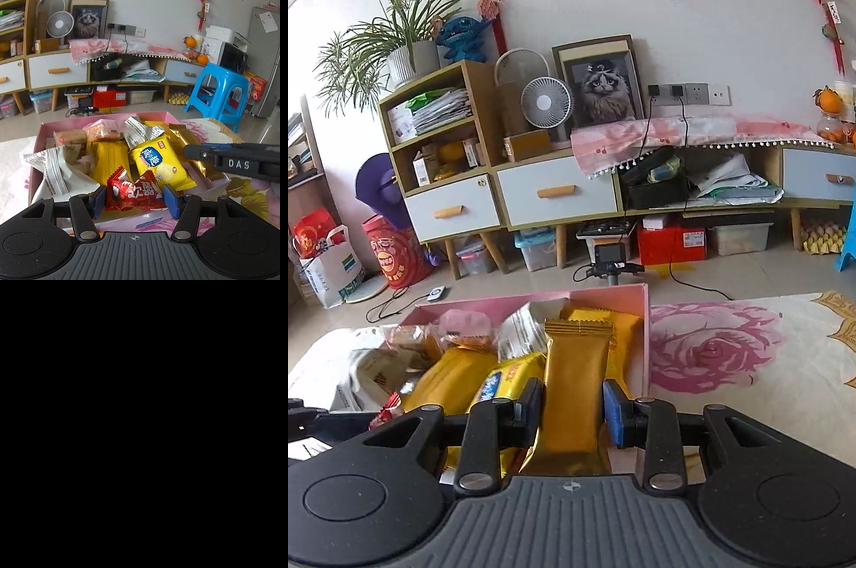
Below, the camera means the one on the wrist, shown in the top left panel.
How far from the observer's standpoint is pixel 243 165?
0.104 metres

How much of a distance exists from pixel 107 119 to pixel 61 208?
0.150 meters

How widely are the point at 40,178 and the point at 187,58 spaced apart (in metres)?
1.229

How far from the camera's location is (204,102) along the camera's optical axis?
1319 mm

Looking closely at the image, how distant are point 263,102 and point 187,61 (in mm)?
1183

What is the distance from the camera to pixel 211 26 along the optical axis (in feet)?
3.665

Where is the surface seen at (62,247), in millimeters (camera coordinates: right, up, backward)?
(-30, -41, -46)

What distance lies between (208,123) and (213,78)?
3.613 feet

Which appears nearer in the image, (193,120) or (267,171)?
(267,171)

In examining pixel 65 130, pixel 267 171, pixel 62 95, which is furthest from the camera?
pixel 62 95

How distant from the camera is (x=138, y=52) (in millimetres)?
946

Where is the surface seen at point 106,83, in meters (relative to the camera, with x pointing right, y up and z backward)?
(-0.212, 0.371, -0.980)

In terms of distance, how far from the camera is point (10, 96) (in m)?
0.791

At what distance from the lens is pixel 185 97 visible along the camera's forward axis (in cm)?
139.4

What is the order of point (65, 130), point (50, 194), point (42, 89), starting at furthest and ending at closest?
1. point (42, 89)
2. point (65, 130)
3. point (50, 194)

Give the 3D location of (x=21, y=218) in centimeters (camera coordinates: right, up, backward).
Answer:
(-6.0, -3.9, -5.7)

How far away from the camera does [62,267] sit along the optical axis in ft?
0.119

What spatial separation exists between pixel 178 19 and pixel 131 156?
143.3 centimetres

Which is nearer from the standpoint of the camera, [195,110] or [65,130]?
[65,130]

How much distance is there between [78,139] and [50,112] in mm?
932

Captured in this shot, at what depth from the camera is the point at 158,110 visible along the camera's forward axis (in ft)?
3.903

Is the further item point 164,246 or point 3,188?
point 3,188

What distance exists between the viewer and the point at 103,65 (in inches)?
35.06
